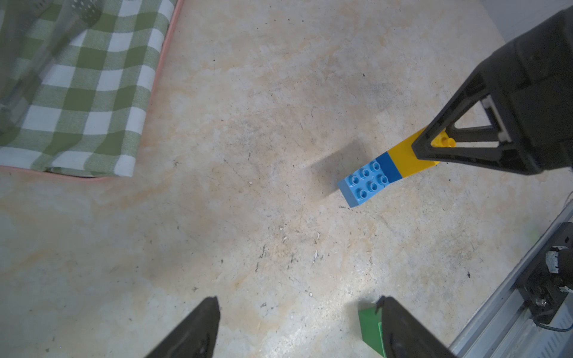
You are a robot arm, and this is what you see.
Quick one: fingertip distance to the light blue brick seen at column 359, row 187? Use cm. Answer in a sentence.
Answer: The distance from the fingertips to the light blue brick seen at column 359, row 187 is 14.6 cm.
